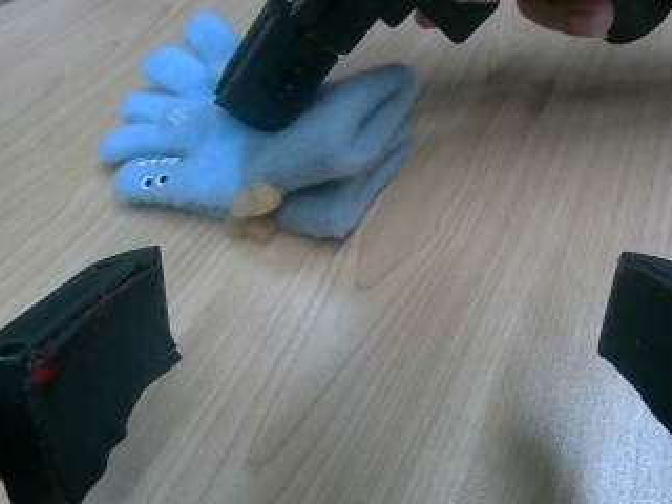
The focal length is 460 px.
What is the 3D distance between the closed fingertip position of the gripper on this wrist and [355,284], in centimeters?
3.2

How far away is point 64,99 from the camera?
0.796ft

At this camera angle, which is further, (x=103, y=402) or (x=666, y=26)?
(x=666, y=26)

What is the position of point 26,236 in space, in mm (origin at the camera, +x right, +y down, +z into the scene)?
(-120, -6, 178)

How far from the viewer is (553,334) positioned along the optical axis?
12.6 centimetres

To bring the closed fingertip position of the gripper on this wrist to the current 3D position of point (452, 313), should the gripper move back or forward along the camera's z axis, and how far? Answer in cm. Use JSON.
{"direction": "forward", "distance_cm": 2.1}

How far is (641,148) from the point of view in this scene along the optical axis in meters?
0.168

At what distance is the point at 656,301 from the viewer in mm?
75

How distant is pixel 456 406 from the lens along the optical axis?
0.383 ft

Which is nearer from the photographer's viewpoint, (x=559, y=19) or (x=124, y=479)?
(x=124, y=479)

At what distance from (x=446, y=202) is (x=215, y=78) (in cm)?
10.8

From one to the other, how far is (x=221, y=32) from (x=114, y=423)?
0.570 feet

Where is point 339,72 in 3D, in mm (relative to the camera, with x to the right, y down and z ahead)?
(2, -89, 227)

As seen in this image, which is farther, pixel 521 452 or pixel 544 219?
pixel 544 219

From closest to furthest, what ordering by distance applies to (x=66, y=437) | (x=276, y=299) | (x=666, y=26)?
(x=66, y=437)
(x=276, y=299)
(x=666, y=26)

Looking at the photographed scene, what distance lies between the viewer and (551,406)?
0.374ft

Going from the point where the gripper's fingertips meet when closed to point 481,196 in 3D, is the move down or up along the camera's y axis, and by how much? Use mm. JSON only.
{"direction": "up", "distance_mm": 28}

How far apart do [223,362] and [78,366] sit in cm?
7.0

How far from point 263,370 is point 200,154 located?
8.4 centimetres

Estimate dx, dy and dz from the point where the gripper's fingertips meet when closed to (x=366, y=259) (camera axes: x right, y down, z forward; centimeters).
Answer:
(-0.1, -0.5, 3.7)

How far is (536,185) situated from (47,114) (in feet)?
0.778

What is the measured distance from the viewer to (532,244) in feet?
0.480

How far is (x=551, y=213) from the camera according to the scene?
0.503 feet

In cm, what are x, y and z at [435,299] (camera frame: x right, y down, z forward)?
(3.0, 1.4, 13.8)

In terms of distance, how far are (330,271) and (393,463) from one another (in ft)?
0.201

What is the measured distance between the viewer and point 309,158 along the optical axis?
0.145 metres

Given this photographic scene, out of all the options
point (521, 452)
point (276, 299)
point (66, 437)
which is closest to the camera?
point (66, 437)
